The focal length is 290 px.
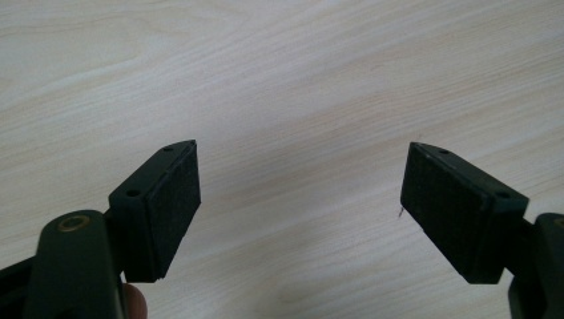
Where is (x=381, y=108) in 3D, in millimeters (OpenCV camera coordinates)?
(60, -31, 175)

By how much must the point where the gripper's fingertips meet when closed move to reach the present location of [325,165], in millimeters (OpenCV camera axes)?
(15, 1, 57)

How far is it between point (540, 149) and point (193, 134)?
0.212 m

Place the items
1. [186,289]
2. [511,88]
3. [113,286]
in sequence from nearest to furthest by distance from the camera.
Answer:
[113,286] < [186,289] < [511,88]

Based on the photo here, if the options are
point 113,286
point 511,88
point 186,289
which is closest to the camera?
point 113,286

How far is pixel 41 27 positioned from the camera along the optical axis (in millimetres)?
170

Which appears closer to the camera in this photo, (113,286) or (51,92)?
(113,286)

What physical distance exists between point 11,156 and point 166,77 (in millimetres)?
96

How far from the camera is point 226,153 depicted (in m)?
0.167

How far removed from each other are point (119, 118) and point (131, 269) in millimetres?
118

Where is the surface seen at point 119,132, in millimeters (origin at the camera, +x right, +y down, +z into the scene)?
(-94, -16, 165)

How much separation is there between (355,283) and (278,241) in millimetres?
49

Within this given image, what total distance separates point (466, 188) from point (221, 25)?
0.525 feet

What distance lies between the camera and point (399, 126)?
0.572 feet

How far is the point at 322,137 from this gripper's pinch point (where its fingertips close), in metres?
0.063

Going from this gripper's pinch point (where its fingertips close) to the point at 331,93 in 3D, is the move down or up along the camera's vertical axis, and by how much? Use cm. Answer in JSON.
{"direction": "up", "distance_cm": 4.2}

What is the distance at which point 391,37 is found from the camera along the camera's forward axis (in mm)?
181

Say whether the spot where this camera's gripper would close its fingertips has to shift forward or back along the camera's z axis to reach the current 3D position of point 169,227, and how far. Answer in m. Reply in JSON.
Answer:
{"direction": "back", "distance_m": 0.029}

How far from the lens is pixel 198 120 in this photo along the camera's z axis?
6.63 inches

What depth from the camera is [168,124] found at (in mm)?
167

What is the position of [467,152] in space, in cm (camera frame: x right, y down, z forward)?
(11.3, -0.5, 17.4)

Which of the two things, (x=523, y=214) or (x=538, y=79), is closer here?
(x=523, y=214)

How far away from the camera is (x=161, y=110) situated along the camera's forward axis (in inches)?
6.62

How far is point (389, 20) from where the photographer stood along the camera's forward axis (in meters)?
0.183

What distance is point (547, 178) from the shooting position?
175 millimetres

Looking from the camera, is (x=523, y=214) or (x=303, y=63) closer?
(x=523, y=214)

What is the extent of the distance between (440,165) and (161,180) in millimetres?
80
